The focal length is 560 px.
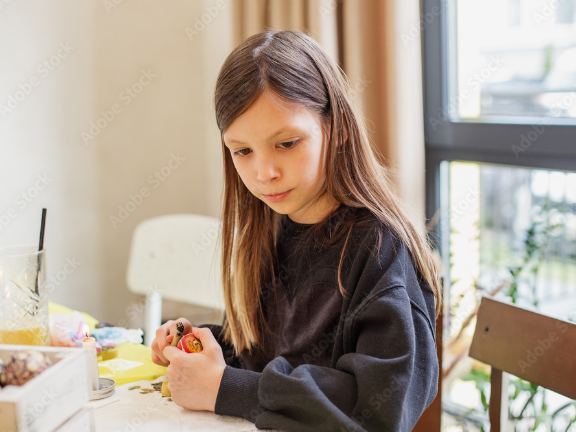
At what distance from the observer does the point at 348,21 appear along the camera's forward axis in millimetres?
1629

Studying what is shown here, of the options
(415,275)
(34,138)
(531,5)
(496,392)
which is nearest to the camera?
(415,275)

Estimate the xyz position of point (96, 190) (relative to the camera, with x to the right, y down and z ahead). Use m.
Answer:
(-0.70, -0.09, 2.05)

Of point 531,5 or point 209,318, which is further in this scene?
point 209,318

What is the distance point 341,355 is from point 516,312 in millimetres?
357

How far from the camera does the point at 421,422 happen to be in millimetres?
1076

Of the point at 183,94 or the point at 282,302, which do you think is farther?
the point at 183,94

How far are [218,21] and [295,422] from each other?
69.1 inches

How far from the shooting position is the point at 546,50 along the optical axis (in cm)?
156

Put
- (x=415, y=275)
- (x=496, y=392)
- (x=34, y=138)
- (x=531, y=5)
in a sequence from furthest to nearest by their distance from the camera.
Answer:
(x=34, y=138)
(x=531, y=5)
(x=496, y=392)
(x=415, y=275)

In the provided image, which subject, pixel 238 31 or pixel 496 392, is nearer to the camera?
pixel 496 392

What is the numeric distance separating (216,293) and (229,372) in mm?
896

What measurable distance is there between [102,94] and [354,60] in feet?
3.04

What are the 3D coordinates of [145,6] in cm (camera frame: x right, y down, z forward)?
(-52, -76, 203)

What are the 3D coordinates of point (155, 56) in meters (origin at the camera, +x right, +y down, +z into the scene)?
(-0.49, -0.59, 2.08)

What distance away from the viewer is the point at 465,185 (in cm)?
181

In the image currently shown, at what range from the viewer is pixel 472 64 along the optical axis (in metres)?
1.72

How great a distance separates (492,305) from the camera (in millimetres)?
1000

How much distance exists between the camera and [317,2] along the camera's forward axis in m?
1.64

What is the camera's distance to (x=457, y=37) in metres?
1.73

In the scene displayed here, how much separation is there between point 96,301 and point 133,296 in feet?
0.45

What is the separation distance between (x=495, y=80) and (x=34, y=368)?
1.52 meters

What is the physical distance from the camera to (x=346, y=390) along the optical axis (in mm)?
712
